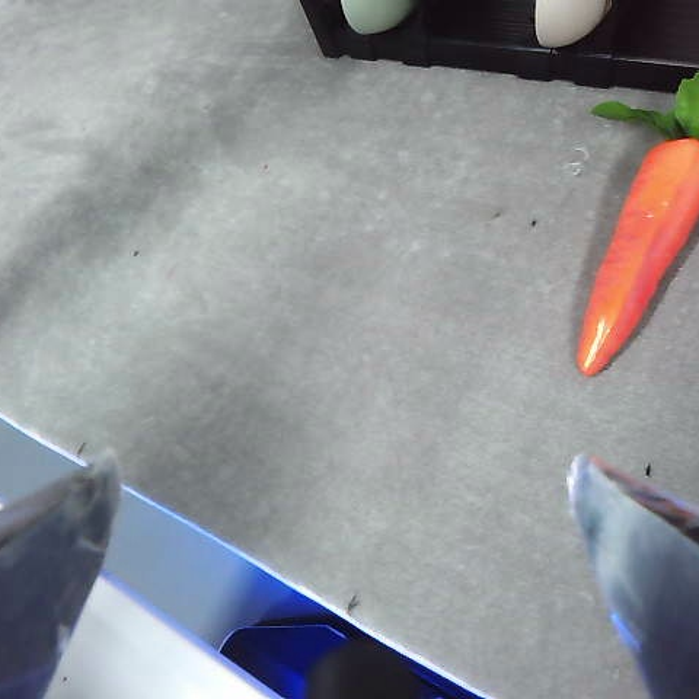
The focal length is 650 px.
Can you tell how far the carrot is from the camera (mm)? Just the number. 347
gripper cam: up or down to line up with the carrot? up
